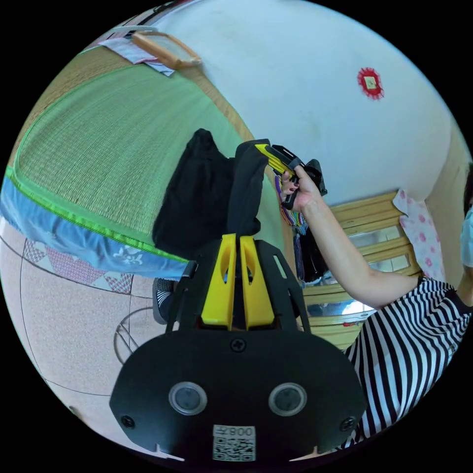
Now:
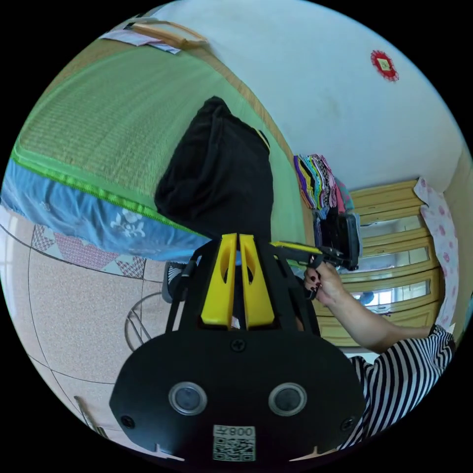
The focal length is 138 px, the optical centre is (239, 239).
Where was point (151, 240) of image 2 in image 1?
[146, 266]
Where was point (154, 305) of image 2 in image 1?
[141, 319]
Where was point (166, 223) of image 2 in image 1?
[161, 255]
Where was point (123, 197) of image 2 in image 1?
[126, 235]
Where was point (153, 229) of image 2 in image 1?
[150, 259]
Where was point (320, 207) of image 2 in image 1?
[299, 224]
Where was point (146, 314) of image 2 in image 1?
[134, 328]
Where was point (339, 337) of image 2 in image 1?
hidden
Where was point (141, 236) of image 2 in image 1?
[139, 263]
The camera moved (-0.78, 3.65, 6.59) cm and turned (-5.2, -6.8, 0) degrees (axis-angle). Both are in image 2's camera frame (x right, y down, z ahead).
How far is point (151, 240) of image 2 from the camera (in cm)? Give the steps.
Match in image 1: (146, 266)
Lens distortion: too large to triangulate
Depth by eye ≈ 24.0 cm
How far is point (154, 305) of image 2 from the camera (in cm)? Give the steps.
Match in image 1: (141, 319)
Lens distortion: too large to triangulate
Depth by eye ≈ 70.3 cm
